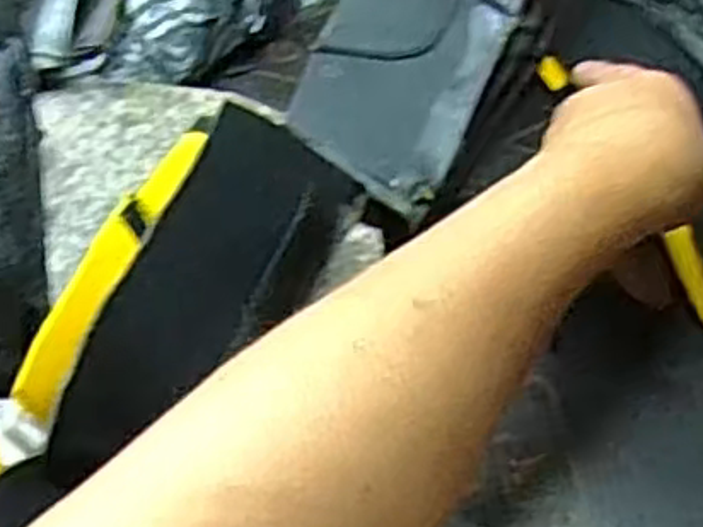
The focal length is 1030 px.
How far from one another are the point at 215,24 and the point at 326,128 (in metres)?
0.104

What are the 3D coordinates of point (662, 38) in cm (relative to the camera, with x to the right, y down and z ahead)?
(14.6, -10.6, 49.3)

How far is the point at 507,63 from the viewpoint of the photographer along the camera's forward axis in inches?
19.80

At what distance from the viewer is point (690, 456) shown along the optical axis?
15.67 inches

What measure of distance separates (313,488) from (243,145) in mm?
193

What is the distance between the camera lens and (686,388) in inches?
16.42

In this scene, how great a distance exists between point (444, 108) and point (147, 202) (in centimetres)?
16.6

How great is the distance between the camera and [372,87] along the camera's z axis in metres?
0.480

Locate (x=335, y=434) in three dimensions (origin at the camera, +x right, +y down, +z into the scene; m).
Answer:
(-0.004, 0.039, 0.237)

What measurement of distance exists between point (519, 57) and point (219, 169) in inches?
7.66

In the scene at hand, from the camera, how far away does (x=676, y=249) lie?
450 millimetres

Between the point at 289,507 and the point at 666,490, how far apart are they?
0.691ft

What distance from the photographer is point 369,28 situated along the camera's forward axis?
0.493 meters

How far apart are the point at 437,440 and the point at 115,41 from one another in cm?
31.4

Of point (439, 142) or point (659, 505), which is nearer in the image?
point (659, 505)

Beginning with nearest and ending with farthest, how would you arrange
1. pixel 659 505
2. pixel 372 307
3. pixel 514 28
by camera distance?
pixel 372 307, pixel 659 505, pixel 514 28

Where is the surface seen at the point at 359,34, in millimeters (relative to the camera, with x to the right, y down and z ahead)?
(4, -109, 492)

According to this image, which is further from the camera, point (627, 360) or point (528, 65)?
point (528, 65)

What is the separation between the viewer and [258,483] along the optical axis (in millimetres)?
222

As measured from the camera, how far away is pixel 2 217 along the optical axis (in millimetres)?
350

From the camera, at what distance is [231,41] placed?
1.734 feet

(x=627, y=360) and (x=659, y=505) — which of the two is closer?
(x=659, y=505)

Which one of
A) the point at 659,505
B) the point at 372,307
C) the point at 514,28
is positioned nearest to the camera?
the point at 372,307
